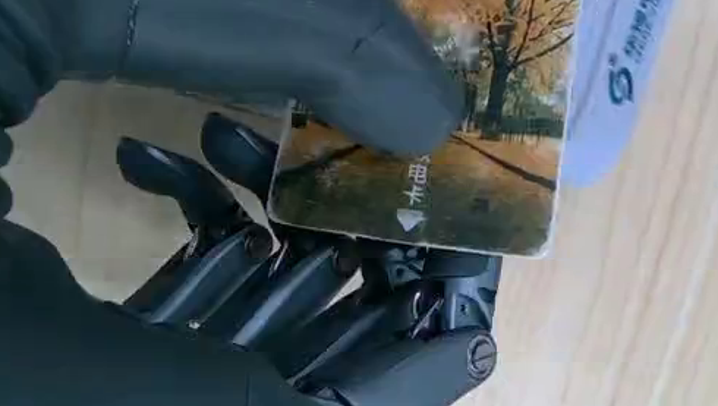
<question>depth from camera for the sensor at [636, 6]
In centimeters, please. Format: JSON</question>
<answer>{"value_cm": 15.4}</answer>
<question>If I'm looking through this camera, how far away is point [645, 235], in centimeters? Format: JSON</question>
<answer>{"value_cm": 19.8}</answer>
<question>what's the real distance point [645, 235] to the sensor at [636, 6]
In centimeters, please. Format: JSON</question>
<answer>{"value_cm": 7.8}</answer>
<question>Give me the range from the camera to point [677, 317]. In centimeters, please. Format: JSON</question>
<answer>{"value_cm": 20.7}</answer>
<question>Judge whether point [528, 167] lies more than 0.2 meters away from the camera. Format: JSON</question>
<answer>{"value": false}</answer>
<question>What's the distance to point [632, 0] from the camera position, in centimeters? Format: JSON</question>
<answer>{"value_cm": 15.3}</answer>
